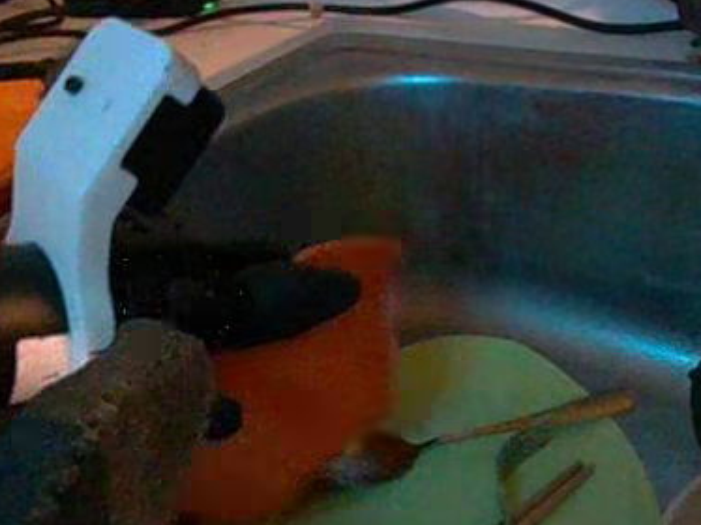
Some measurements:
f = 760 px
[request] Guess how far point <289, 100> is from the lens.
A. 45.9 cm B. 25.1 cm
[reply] A. 45.9 cm
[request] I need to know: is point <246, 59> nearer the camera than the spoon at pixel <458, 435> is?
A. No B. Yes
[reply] A. No
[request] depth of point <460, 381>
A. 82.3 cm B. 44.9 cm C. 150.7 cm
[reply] B. 44.9 cm
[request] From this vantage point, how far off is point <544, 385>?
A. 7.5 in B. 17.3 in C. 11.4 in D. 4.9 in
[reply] B. 17.3 in
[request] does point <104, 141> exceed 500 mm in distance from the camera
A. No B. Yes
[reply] A. No
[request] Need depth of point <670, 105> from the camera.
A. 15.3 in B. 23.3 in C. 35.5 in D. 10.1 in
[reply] A. 15.3 in
